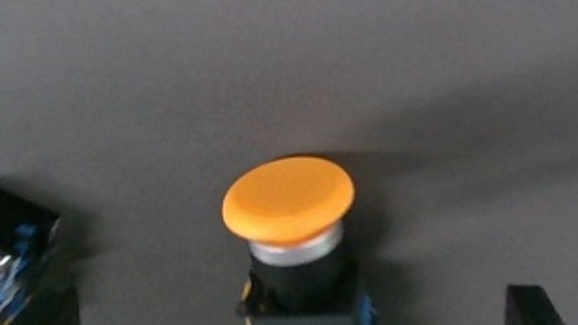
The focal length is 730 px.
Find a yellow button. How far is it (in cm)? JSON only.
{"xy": [286, 201], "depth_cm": 20.7}
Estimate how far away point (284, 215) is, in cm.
20.3
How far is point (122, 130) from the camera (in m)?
0.237
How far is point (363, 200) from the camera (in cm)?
23.4
